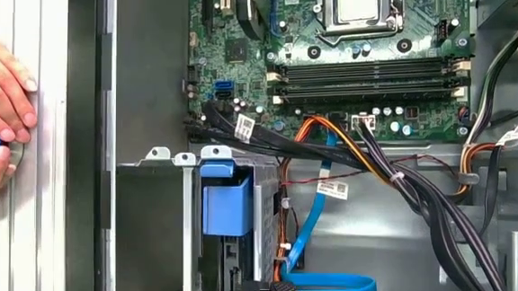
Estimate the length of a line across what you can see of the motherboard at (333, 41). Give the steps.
Physical size ≈ 24.7 cm
Endpoints: (189, 41), (471, 41)
Size in the image = 471 − 189 = 282 px
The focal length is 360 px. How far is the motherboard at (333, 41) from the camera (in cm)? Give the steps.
Depth = focal length × physical size ÷ size in the image = 360 × 24.7 ÷ 282 = 31.5 cm
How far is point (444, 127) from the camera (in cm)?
29.4
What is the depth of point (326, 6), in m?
0.32
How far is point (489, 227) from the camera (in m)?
0.24
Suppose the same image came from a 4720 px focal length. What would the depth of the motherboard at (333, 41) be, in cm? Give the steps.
Depth = focal length × physical size ÷ size in the image = 4720 × 24.7 ÷ 282 = 413.4 cm
